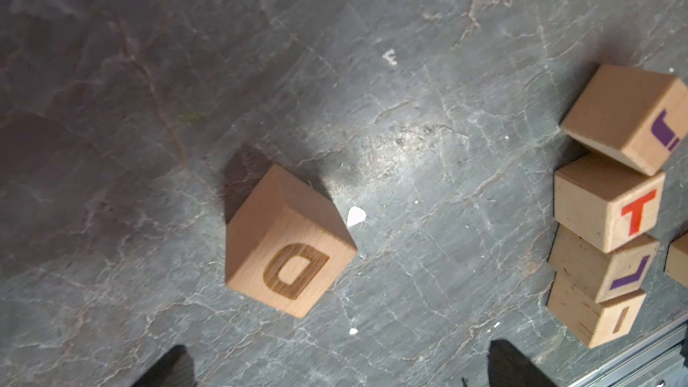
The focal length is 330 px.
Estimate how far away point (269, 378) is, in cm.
15.9
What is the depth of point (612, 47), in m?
0.139
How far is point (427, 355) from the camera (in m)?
0.189
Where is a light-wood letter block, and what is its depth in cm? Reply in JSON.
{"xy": [291, 243], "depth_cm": 9.5}
